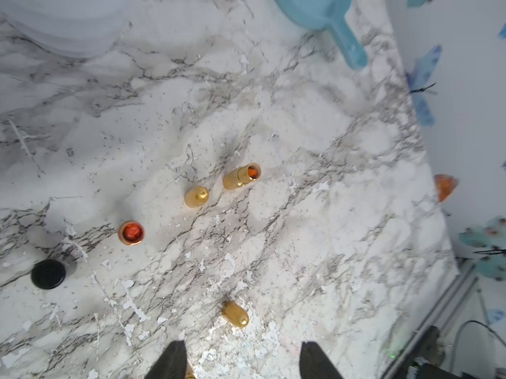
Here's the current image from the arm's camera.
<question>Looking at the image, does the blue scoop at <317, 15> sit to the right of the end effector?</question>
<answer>Yes</answer>
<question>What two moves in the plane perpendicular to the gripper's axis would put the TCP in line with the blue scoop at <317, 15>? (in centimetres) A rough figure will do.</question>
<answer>11 centimetres right / 17 centimetres up</answer>
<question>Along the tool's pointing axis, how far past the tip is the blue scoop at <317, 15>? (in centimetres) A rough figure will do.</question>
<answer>About 35 centimetres</answer>
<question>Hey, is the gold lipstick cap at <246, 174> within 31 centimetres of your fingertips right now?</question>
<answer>Yes</answer>
